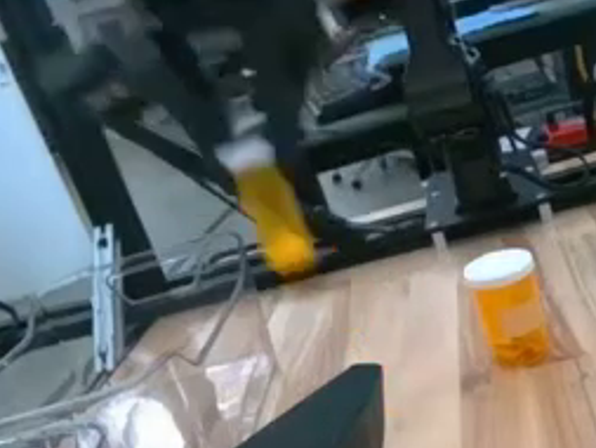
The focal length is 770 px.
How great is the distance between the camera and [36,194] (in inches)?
168.23

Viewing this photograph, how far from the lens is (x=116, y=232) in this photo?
0.933m

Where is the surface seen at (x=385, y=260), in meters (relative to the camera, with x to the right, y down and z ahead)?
(0.104, 0.043, 0.891)

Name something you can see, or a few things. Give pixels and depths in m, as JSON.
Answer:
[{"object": "bottles", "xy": [514, 310], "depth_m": 0.527}]

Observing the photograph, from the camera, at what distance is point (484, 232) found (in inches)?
33.64

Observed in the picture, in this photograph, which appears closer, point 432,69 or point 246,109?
point 246,109

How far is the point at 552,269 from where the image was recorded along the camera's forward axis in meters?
0.699

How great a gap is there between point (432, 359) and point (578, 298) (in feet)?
0.459

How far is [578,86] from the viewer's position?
2202 millimetres

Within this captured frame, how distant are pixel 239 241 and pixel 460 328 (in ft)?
1.217

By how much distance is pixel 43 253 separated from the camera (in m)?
4.323

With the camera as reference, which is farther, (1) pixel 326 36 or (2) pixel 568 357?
(2) pixel 568 357

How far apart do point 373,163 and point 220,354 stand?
2.902 feet

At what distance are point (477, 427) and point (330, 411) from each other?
433mm

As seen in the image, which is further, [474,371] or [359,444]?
[474,371]

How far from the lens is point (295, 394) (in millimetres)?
638

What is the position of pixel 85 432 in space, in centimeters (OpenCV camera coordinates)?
(-15.0, 15.2, 58.1)

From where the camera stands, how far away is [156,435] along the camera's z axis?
581mm
